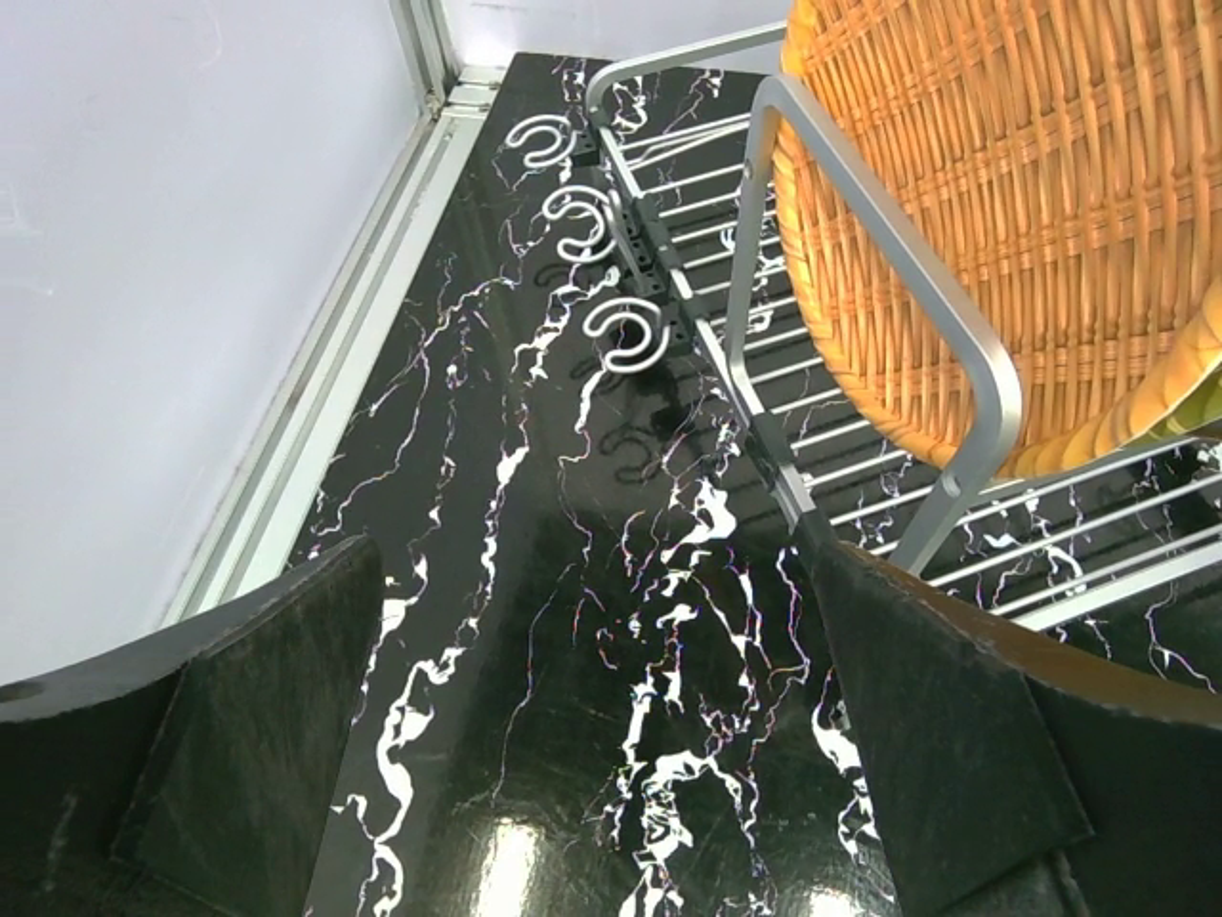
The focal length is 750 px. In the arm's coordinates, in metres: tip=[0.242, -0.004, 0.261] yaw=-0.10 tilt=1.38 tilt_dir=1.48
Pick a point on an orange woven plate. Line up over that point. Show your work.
Orange woven plate: pixel (1011, 211)
Where the gripper would land: (634, 757)
Error right in the image ≈ 0.103 m
Error up in the image ≈ 0.093 m
Image right, in the arm's axes = (cos(yaw), sin(yaw)) = (cos(-0.10), sin(-0.10)) = (0.995, -0.100)
Image up, in the arm's axes = (-sin(yaw), cos(yaw)) = (0.100, 0.995)
Move = error right × image right + error up × image up = 0.103 × (0.995, -0.100) + 0.093 × (0.100, 0.995) = (0.112, 0.082) m
Target = tip + move = (0.242, -0.004) + (0.112, 0.082) = (0.354, 0.078) m
Distance to move = √(0.112² + 0.082²) = 0.139 m
Lined up to begin with (within 0.02 m)? 0.139 ≥ 0.02, so no
